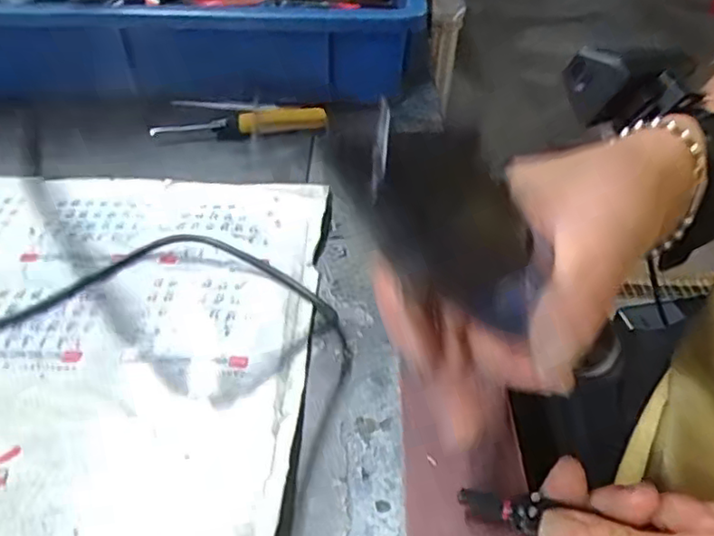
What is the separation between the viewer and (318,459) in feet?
0.864

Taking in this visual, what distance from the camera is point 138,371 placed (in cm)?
29.6

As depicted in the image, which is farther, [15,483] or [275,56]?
[275,56]

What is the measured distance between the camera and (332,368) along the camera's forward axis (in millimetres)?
298

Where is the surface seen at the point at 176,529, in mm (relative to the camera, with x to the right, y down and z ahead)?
(-71, 102, 241)

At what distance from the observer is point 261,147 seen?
1.448 ft

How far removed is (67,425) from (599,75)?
0.951ft

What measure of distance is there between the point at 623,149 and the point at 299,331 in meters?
0.172

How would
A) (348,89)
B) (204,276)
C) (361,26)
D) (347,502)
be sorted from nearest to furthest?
(347,502)
(204,276)
(361,26)
(348,89)

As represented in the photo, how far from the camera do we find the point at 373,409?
0.925 ft

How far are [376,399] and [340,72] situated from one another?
10.76 inches

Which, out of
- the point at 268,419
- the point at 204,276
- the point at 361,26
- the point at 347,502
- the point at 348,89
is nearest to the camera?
the point at 347,502

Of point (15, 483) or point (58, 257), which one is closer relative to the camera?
point (15, 483)

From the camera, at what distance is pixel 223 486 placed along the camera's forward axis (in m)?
0.253

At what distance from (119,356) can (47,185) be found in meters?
0.169

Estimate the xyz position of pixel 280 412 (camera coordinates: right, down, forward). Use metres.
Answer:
(-0.034, 0.065, 0.277)

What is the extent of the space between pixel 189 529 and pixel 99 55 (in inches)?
14.05

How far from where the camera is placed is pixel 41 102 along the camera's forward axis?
479 mm

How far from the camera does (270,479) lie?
25.3 cm

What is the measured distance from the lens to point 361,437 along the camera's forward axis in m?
0.271

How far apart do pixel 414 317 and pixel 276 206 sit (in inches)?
7.67

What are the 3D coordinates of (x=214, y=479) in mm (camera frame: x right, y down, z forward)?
(-59, 88, 256)
